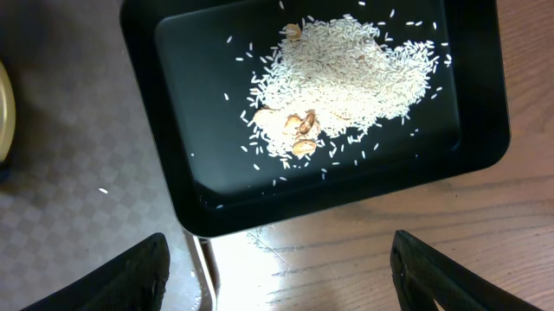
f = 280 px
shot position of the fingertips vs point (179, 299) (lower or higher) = higher
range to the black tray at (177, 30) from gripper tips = 0.207 metres
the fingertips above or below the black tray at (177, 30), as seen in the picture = below
